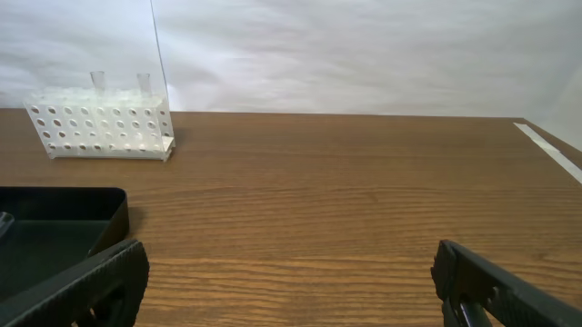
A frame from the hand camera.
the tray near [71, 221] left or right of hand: left
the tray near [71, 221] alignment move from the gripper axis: 25 centimeters to the left / 14 centimeters down
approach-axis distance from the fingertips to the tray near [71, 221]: 19 centimeters
